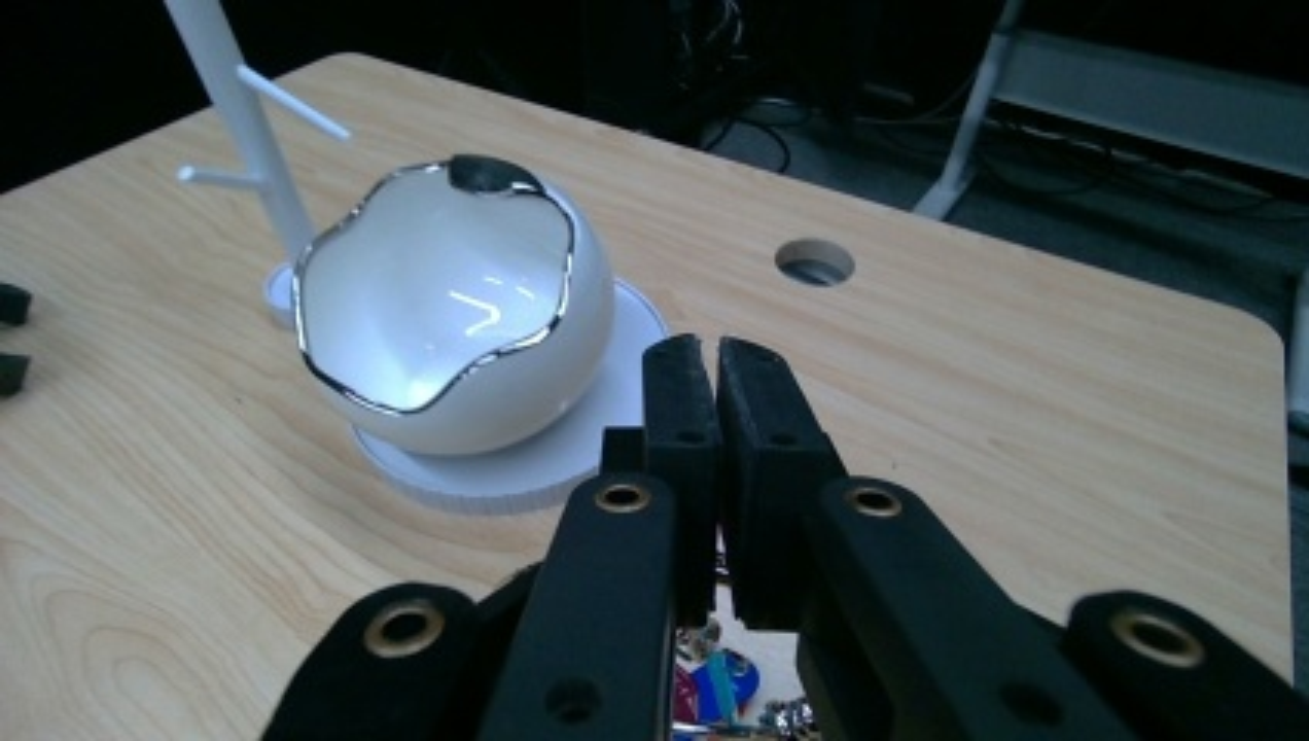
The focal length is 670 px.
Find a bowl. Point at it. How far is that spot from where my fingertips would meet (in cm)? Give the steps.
Where the fingertips would meet: at (706, 409), depth: about 11.2 cm
Bowl: at (452, 285), depth: about 34.1 cm
Ahead = object depth - fingertip depth = 34.1 - 11.2 = 22.9 cm
Right of the fingertips: about -11.1 cm
Down from the fingertips: about -4.9 cm
Straight-line distance = sqrt(ahead^2 + right^2 + down^2) = sqrt(22.9^2 + (-11.1)^2 + (-4.9)^2) = 25.9 cm
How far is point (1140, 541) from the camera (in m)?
0.288
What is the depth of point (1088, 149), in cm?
177.1
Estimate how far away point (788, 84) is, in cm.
203.4
